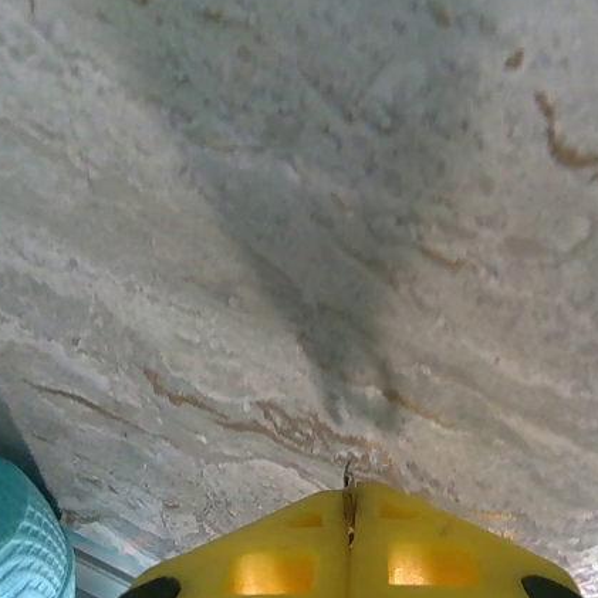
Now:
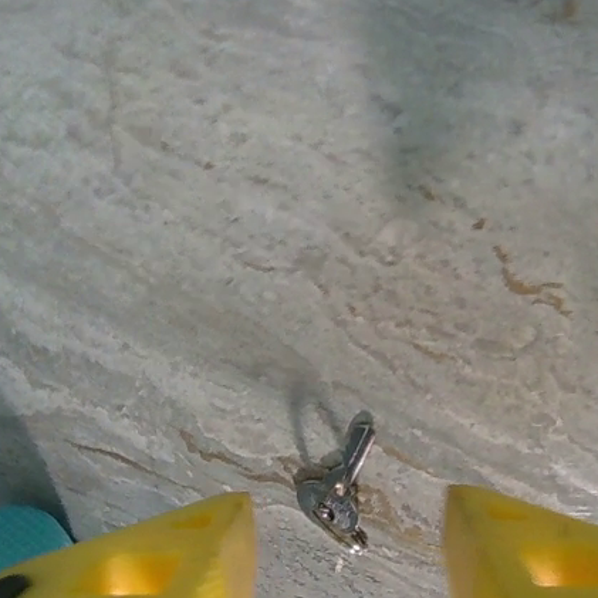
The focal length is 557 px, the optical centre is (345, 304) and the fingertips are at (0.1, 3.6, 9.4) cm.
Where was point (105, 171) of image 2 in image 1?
[19, 19]
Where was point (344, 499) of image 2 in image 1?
[337, 454]
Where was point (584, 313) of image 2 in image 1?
out of view
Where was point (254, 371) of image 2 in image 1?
[222, 291]
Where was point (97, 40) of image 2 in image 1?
out of view
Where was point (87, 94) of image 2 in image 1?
out of view
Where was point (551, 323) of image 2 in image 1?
out of view
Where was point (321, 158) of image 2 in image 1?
out of view
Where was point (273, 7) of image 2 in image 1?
out of view
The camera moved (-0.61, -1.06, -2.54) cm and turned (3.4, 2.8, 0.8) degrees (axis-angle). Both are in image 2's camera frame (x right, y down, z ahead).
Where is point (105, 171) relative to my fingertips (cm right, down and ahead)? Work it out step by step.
Same point in image 1: (19, 19)
Lens distortion: small
Without the rotation = (19, 19) rotated by (-3.4, -2.8, -0.8) degrees = (-13, 56)
Disparity in x = -13 − 105 = -118 px
Pixels from centre = -13 − 345 = -358 px
Depth = (focal length × move right − pixels from centre × move ahead) ÷ disparity = (557 × (-0.61) − (-358) × (-2.54)) ÷ (-118) = (-339.77 − 909.32) ÷ (-118) = -1249.09 ÷ (-118) = 10.6 cm
Right of the camera = (x − centre x) × depth ÷ focal length = (105 − 345) × 10.6 ÷ 557 = -4.6 cm
Down from the camera = (y − centre y) × depth ÷ focal length = (171 − 304) × 10.6 ÷ 557 = -2.5 cm
From the fingertips = (right, down, depth) − fingertips = (-4.6, -2.5, 10.6) − (0.1, 3.6, 9.4) = (-4.7, -6.1, 1.2) cm
Would the fingertips close on that exact spot? no
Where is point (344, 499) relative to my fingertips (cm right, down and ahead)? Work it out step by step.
Same point in image 1: (337, 454)
Lens distortion: small
Without the rotation = (337, 454) rotated by (-3.4, -2.8, -0.8) degrees = (312, 491)
Disparity in x = 312 − 344 = -32 px
Pixels from centre = 312 − 345 = -33 px
Depth = (focal length × move right − pixels from centre × move ahead) ÷ disparity = (557 × (-0.61) − (-33) × (-2.54)) ÷ (-32) = (-339.77 − 83.82) ÷ (-32) = -423.59 ÷ (-32) = 13.2 cm
Right of the camera = (x − centre x) × depth ÷ focal length = (344 − 345) × 13.2 ÷ 557 = 0.0 cm
Down from the camera = (y − centre y) × depth ÷ focal length = (499 − 304) × 13.2 ÷ 557 = 4.6 cm
From the fingertips = (right, down, depth) − fingertips = (0.0, 4.6, 13.2) − (0.1, 3.6, 9.4) = (-0.1, 1.0, 3.8) cm
Would the fingertips close on that exact spot? no
